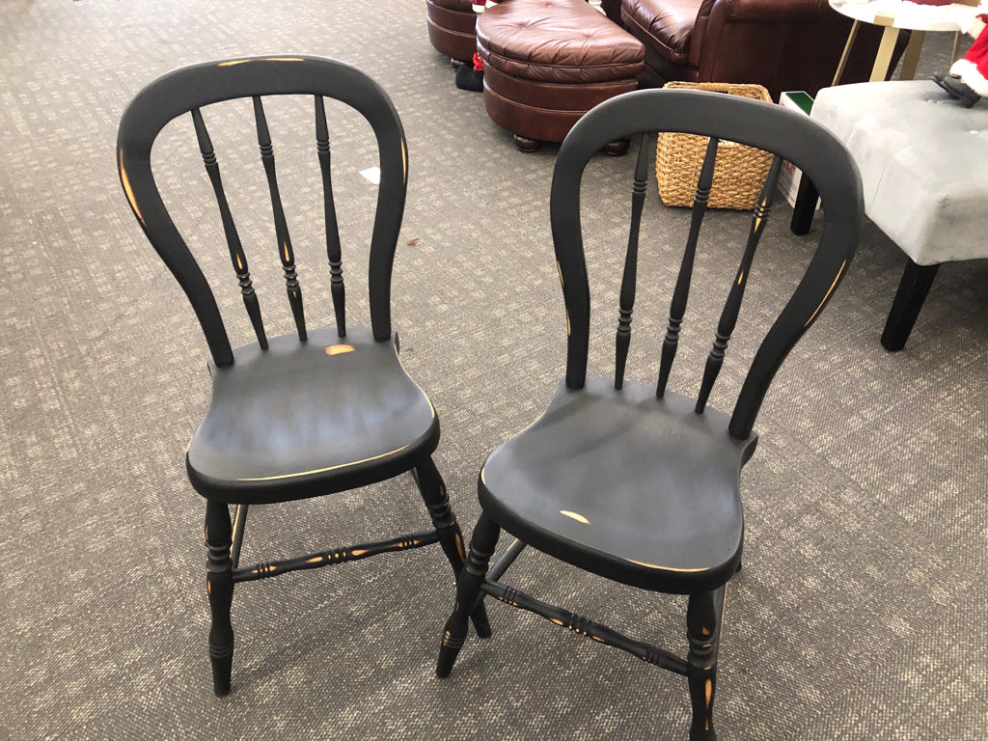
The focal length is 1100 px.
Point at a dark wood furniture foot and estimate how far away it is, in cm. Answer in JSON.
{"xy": [907, 304], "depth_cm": 233.0}
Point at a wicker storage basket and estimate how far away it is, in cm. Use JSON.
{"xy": [729, 165], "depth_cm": 279.3}
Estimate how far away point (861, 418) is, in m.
2.209
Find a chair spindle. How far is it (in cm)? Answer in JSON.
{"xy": [687, 266], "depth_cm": 159.8}
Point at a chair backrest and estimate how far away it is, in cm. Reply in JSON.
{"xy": [728, 128], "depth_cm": 147.3}
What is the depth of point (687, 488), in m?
1.530
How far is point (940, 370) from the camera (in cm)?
233.7
